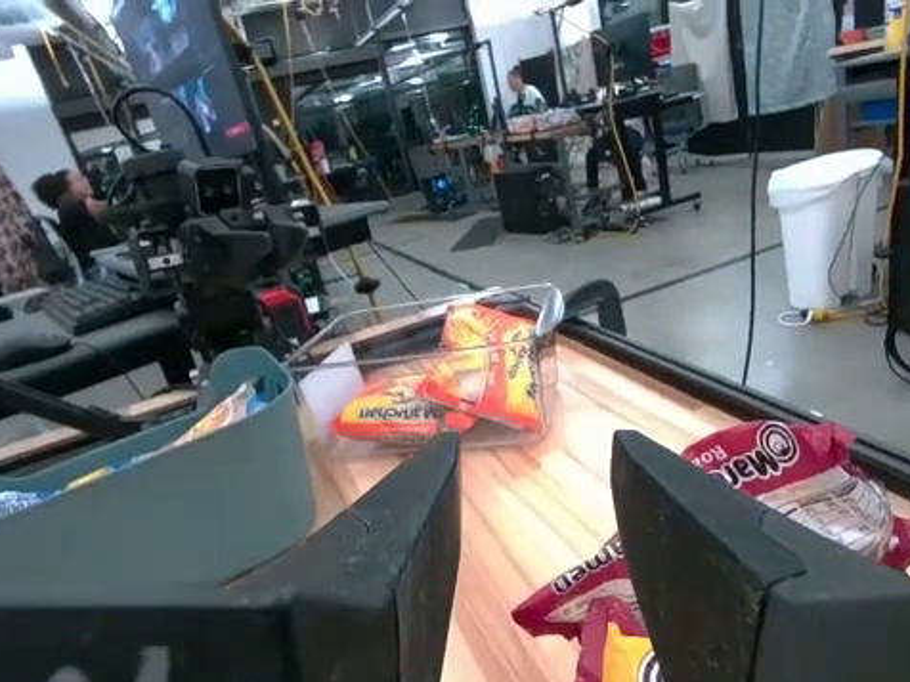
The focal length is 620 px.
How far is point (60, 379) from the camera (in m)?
0.959
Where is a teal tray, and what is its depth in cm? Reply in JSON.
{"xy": [190, 516], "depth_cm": 40.5}
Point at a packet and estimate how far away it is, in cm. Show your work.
Location: (389, 417)
Opposite edges: (398, 377), (406, 441)
Span in the image = √((406 − 398)² + (441 − 377)²) = 64 px
Physical span ≈ 5.8 cm
Distance = focal length × physical span ÷ span in the image = 620 × 5.8 ÷ 64 = 56.2 cm
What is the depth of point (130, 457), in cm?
52.7
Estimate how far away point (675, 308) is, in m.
2.921
